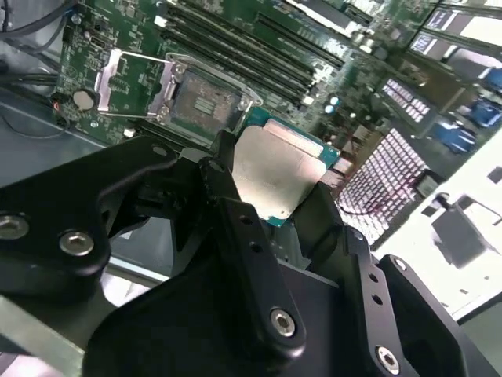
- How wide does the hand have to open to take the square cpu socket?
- 6.7 cm
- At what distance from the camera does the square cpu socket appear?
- 31.7 cm
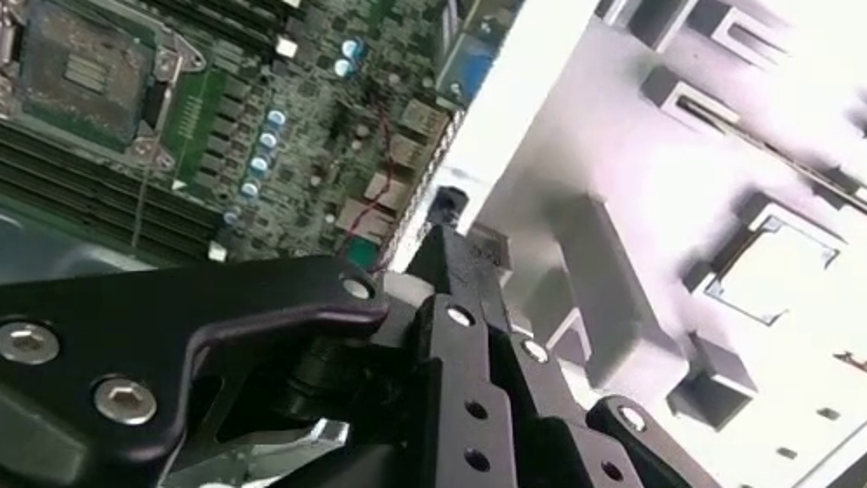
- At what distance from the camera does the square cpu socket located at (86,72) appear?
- 32.8 cm
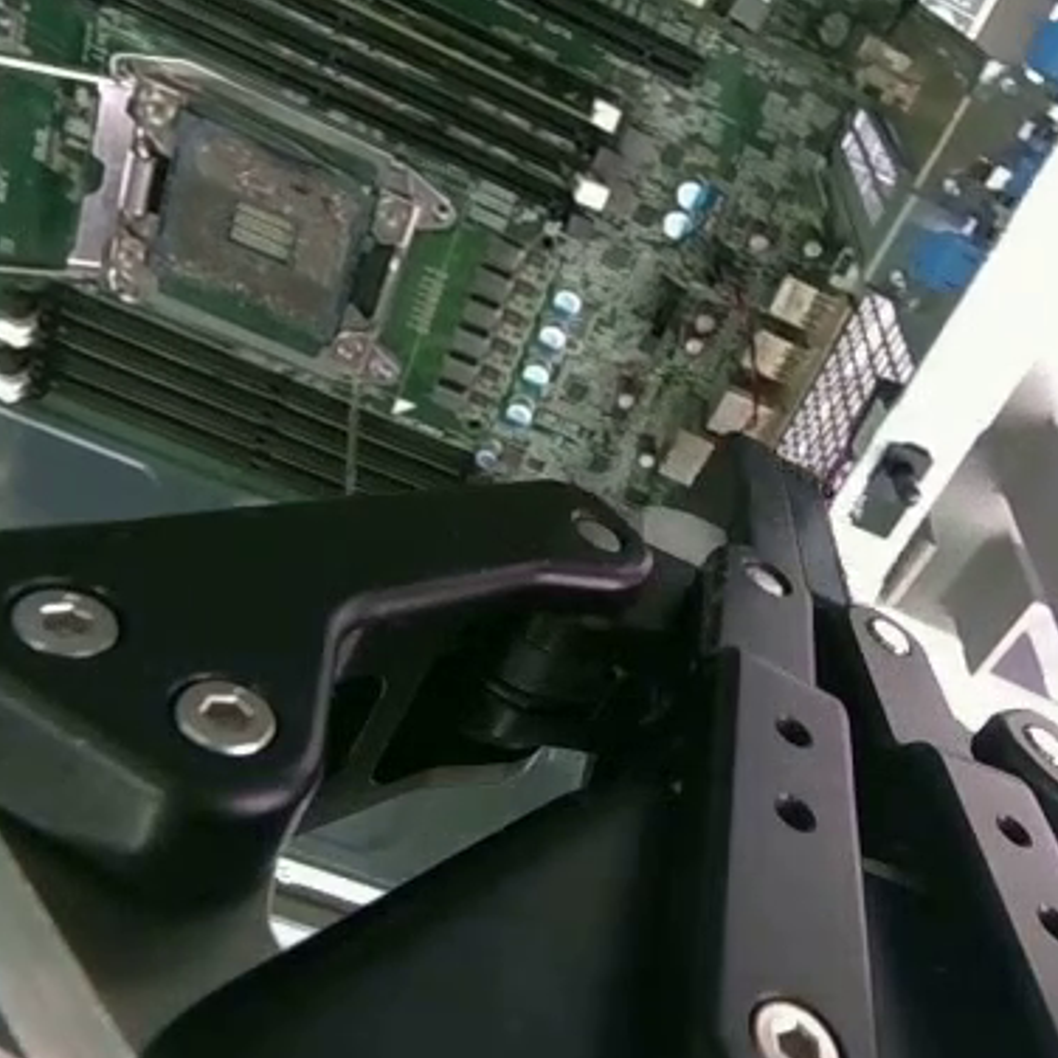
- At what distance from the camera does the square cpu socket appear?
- 33.4 cm
